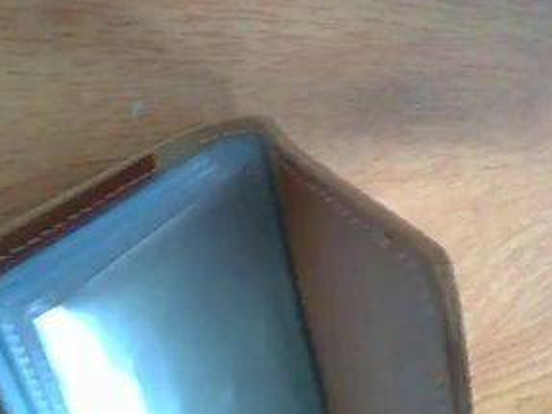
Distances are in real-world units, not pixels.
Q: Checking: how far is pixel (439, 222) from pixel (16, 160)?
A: 0.138 m
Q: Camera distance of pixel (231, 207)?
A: 0.144 m
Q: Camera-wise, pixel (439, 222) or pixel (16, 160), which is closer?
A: Pixel (16, 160)
